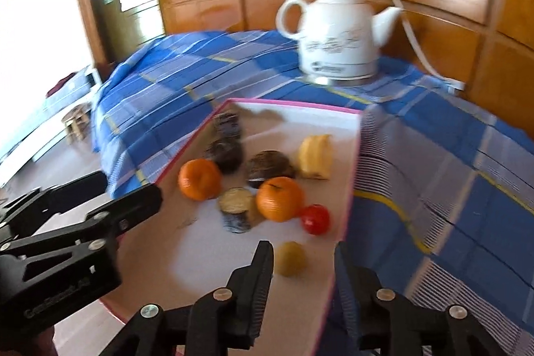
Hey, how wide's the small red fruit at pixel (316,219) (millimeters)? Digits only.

23

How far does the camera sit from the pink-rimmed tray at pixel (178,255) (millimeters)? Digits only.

196

